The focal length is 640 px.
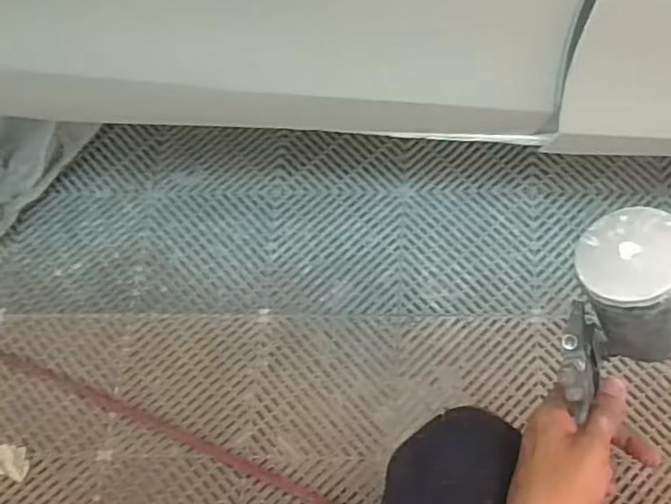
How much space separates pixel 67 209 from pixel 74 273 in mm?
119

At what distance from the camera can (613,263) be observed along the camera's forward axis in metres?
0.407

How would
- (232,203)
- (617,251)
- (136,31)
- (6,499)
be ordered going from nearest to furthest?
(617,251) → (136,31) → (6,499) → (232,203)

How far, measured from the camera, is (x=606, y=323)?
0.454 metres

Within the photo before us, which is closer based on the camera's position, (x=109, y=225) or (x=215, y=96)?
(x=215, y=96)

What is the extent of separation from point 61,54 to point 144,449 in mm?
517

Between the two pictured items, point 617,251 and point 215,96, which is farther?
point 215,96

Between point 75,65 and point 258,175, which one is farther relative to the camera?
point 258,175

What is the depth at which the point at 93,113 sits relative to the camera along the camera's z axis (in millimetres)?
916

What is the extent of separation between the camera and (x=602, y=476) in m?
0.417

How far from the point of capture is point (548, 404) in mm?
470

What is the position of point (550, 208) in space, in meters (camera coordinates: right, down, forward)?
(0.333, -0.067, 0.943)

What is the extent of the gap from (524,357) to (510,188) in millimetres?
270

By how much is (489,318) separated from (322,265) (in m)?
0.267

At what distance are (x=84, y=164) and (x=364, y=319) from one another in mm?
536

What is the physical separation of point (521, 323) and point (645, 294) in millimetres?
514

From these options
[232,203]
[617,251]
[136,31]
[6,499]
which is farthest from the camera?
[232,203]

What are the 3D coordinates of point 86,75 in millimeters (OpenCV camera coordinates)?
(-297, -215, 864)

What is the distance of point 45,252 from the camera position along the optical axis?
1078 millimetres

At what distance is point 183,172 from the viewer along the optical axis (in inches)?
43.28

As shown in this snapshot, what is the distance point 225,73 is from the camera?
881 millimetres

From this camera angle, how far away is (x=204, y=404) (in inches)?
37.00

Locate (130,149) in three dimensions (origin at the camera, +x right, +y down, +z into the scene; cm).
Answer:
(-32.2, -16.4, 112.4)
